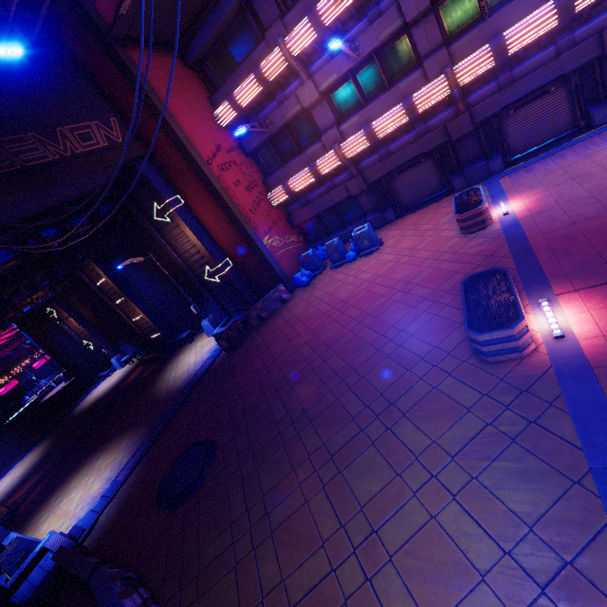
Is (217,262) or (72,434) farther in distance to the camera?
(72,434)

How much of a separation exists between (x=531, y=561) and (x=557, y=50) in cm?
1556

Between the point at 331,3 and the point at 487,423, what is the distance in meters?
15.0

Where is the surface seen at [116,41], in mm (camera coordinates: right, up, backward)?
(-7184, 10058, -11641)

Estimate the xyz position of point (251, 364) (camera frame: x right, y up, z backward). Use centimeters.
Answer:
(-210, -249, -1235)

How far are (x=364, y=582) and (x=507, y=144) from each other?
16.2m

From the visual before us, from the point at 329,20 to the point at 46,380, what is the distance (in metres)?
59.7

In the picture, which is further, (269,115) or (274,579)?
(269,115)

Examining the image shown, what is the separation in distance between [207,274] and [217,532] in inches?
495

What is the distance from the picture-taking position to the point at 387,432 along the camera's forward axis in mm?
6293

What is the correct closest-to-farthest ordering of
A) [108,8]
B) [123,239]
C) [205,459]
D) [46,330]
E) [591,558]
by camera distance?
[591,558]
[205,459]
[108,8]
[123,239]
[46,330]

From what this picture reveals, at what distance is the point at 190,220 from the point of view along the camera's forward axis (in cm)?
1516

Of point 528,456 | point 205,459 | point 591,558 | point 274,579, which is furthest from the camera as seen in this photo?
point 205,459

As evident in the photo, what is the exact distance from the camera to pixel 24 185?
9.78 m

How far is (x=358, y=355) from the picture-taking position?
350 inches

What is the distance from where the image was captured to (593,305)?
5.93 metres

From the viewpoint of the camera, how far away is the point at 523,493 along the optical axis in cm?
429

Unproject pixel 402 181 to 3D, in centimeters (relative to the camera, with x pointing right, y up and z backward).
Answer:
(505, 621, -1547)

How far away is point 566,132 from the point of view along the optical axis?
40.5 feet

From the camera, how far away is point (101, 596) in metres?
6.01

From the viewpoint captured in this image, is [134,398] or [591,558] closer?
[591,558]

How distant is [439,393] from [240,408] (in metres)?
6.54

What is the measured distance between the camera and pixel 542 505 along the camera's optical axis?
13.4ft
